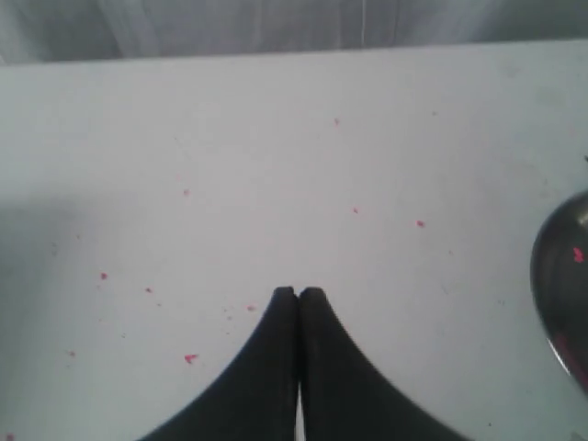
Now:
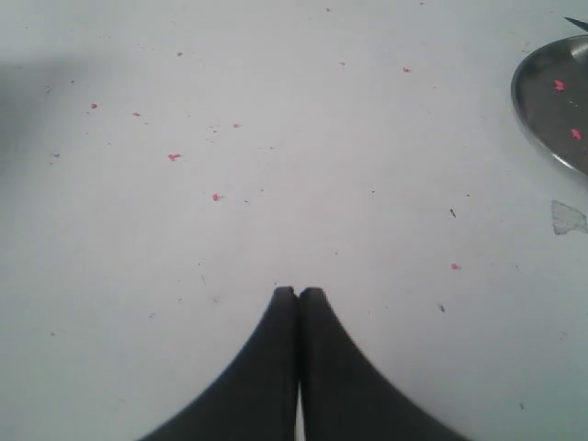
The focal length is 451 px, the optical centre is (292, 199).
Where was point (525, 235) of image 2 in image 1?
out of view
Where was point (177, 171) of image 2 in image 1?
[194, 375]
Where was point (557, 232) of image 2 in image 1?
out of view
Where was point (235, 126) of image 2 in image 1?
[249, 306]
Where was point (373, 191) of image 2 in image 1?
hidden
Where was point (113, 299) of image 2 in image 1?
out of view
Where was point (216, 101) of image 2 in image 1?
[228, 268]
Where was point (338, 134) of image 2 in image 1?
[352, 321]
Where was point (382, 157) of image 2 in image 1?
[398, 357]
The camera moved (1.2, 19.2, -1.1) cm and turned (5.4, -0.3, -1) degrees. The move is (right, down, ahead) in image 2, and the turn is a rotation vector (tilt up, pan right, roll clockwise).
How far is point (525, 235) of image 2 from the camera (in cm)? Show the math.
In image 1: out of view, so can't triangulate
Depth by eye ≈ 29.7 cm
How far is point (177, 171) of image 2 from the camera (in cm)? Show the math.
In image 1: (194, 375)
Lens distortion: small
Without the rotation = (194, 375) rotated by (-5.4, 0.3, 1) degrees = (189, 424)
Shift in y = 424 − 171 = 253 px
Pixels from centre = 424 − 199 = 225 px
Depth = (focal length × move down − pixels from centre × move ahead) ÷ shift = (451 × 19.2 − 225 × (-1.1)) ÷ 253 = (8659.2 − (-247.5)) ÷ 253 = 8906.7 ÷ 253 = 35.2 cm
